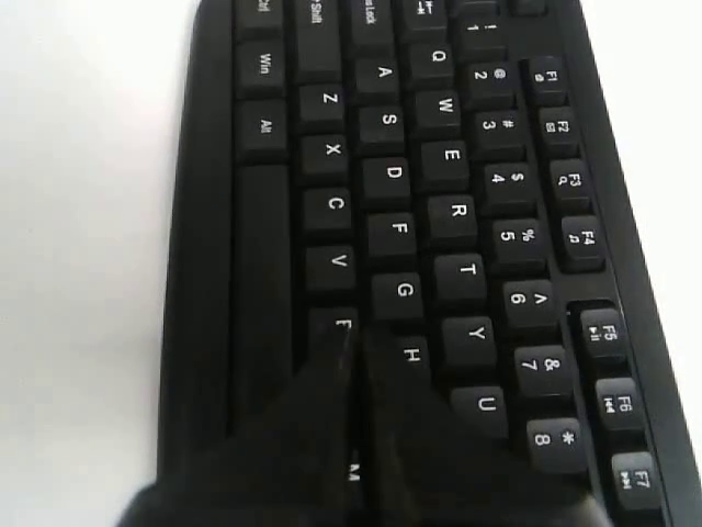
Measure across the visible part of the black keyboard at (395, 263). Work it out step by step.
Actual span: about 14.3 cm
Edges: (170, 263), (643, 263)
Apparent span = 643 - 170 = 473 px
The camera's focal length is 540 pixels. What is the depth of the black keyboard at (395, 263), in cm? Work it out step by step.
Distance from the camera = focal length * actual span / apparent span = 540 * 14.3 / 473 = 16.3 cm
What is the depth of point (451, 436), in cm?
7.2
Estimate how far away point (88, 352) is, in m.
0.168
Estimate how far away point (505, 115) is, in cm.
17.6
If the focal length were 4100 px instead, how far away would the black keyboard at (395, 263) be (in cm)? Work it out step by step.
Distance from the camera = focal length * actual span / apparent span = 4100 * 14.3 / 473 = 124.0 cm
